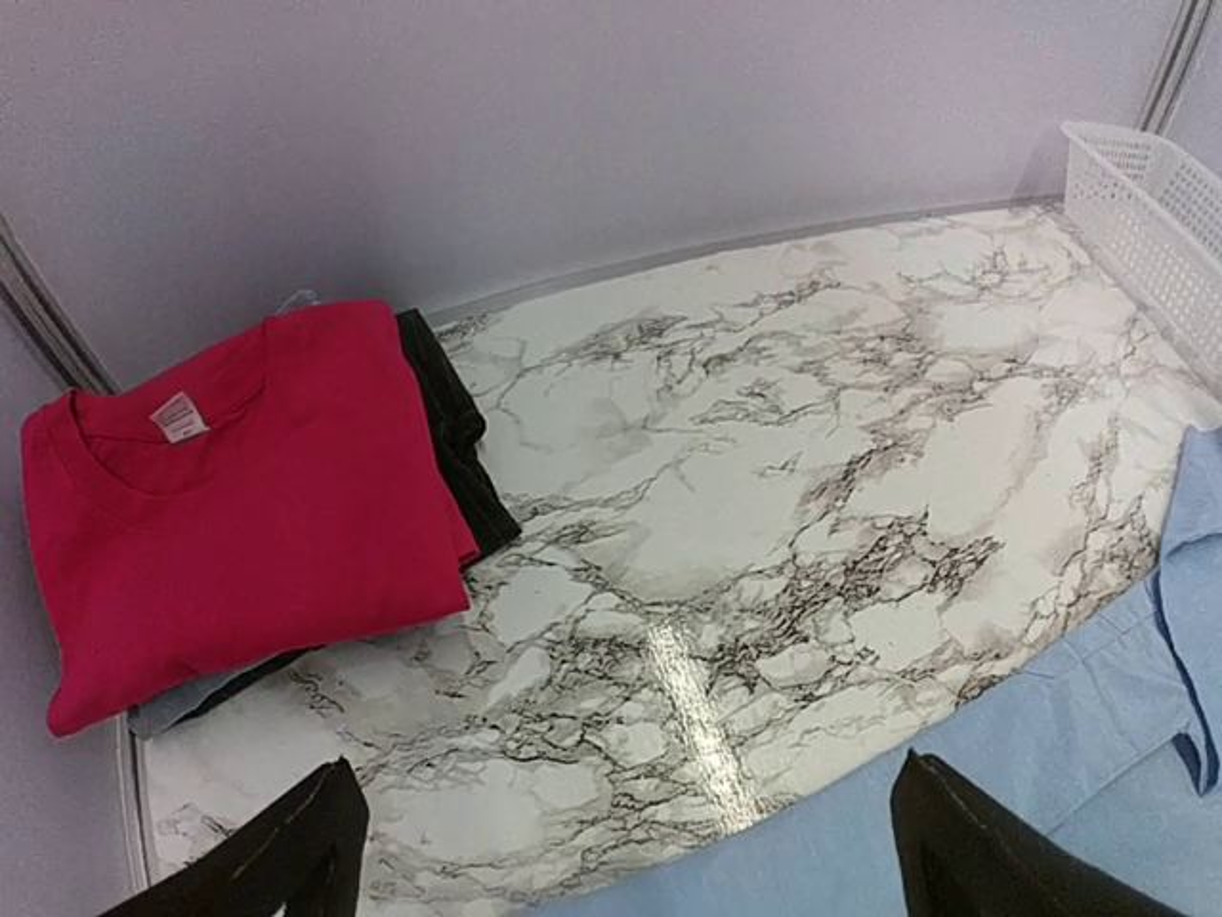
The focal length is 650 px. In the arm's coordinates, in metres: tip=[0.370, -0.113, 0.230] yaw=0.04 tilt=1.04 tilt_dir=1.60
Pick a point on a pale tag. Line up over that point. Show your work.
Pale tag: at (180, 421)
Going straight down, the gripper lands at: (630, 846)
Gap right in the image ≈ -0.255 m
Gap up in the image ≈ 0.195 m
Image right, in the arm's axes = (cos(yaw), sin(yaw)) = (cos(0.04), sin(0.04)) = (0.999, 0.040)
Image up, in the arm's axes = (-sin(yaw), cos(yaw)) = (-0.040, 0.999)
Move = gap right × image right + gap up × image up = -0.255 × (0.999, 0.040) + 0.195 × (-0.040, 0.999) = (-0.263, 0.185) m
New position = tip + move = (0.370, -0.113) + (-0.263, 0.185) = (0.107, 0.072) m
Length of the move = √((-0.263)² + 0.185²) = 0.322 m
Lined up to begin with (within 0.02 m)? 0.322 ≥ 0.02, so no
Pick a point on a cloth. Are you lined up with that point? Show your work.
Cloth: at (298, 526)
Going straight down, the gripper lands at: (630, 846)
Gap right in the image ≈ -0.164 m
Gap up in the image ≈ 0.139 m
Image right, in the arm's axes = (cos(yaw), sin(yaw)) = (cos(0.04), sin(0.04)) = (0.999, 0.040)
Image up, in the arm's axes = (-sin(yaw), cos(yaw)) = (-0.040, 0.999)
Move = gap right × image right + gap up × image up = -0.164 × (0.999, 0.040) + 0.139 × (-0.040, 0.999) = (-0.169, 0.132) m
New position = tip + move = (0.370, -0.113) + (-0.169, 0.132) = (0.201, 0.019) m
Length of the move = √((-0.169)² + 0.132²) = 0.214 m
Lined up (within 0.02 m)? 0.214 ≥ 0.02, so no
